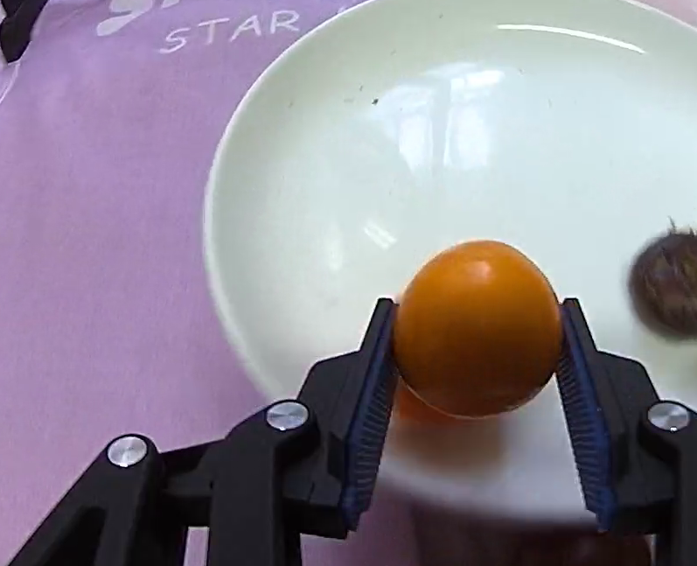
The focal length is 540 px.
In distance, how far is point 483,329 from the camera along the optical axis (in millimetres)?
101

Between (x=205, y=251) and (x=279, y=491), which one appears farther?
(x=205, y=251)

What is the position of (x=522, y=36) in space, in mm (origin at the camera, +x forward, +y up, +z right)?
(242, 125, 86)

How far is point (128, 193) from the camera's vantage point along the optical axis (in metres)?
0.244

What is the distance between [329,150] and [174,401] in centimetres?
12.5

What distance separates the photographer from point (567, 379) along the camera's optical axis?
0.330 feet

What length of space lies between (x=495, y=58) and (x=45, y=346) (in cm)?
25.6

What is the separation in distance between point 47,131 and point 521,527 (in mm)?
304

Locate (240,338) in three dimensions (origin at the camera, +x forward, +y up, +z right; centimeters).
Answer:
(16.6, -1.8, -3.4)

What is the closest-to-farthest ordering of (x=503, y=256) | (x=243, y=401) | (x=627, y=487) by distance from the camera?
(x=627, y=487), (x=503, y=256), (x=243, y=401)

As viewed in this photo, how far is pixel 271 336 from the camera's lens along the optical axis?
6.95 inches

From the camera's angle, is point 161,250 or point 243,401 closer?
point 243,401

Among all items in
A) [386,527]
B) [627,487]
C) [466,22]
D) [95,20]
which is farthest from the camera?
[95,20]

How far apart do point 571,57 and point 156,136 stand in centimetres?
21.6

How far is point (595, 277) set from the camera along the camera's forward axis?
7.44 inches

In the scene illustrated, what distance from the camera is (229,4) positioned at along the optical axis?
294 mm

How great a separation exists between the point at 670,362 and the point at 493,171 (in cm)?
10.8

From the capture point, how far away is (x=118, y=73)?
0.282 meters

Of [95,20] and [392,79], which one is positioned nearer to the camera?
[392,79]

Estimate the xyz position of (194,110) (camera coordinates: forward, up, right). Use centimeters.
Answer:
(26.0, 8.4, -8.2)

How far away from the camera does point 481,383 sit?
104 mm

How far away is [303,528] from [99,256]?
0.633ft

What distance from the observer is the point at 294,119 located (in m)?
0.231
